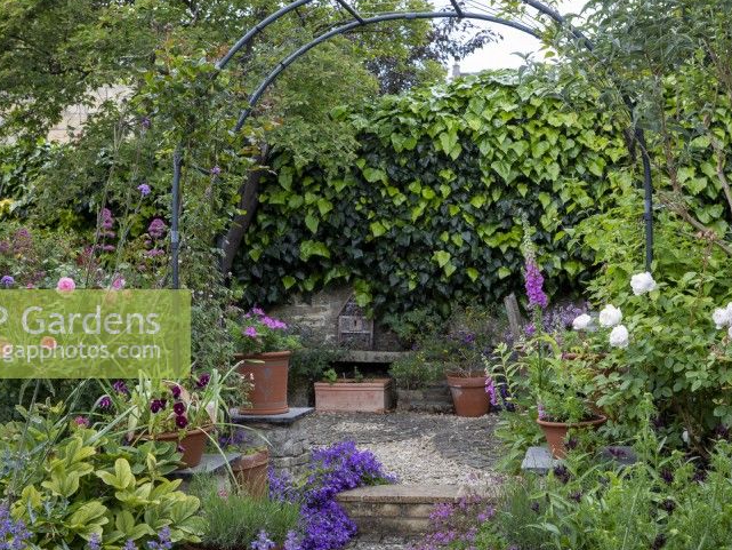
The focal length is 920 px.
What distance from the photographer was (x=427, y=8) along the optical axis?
740cm

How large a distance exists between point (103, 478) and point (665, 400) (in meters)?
2.03

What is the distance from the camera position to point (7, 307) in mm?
3921

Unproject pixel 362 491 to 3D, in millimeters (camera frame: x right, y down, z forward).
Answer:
(-16, 1012, 4298)

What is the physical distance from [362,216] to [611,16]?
4136 mm

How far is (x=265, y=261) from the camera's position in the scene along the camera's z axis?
7605 mm

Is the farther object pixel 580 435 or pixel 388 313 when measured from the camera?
pixel 388 313

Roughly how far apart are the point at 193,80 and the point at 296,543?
2.04 metres

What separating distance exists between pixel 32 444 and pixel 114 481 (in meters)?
0.32

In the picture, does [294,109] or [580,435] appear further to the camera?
[294,109]

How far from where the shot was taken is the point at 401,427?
6429 mm

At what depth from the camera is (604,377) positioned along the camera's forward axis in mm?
3447

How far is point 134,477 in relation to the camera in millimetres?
3128

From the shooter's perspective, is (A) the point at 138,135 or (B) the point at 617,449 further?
(A) the point at 138,135

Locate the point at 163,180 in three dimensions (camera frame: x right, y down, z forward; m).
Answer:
(-1.28, -0.60, 5.83)

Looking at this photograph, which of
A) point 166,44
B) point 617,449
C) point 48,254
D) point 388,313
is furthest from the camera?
point 388,313

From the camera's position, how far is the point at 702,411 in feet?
11.1

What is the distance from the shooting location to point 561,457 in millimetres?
3481

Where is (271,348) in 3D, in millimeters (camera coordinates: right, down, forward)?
(-518, 399, 5011)

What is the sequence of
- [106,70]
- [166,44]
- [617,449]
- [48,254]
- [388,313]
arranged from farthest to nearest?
[388,313]
[106,70]
[48,254]
[166,44]
[617,449]

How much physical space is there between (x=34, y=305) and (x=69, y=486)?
1246mm

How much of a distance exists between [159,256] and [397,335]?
3.24 meters

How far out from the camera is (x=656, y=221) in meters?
4.49
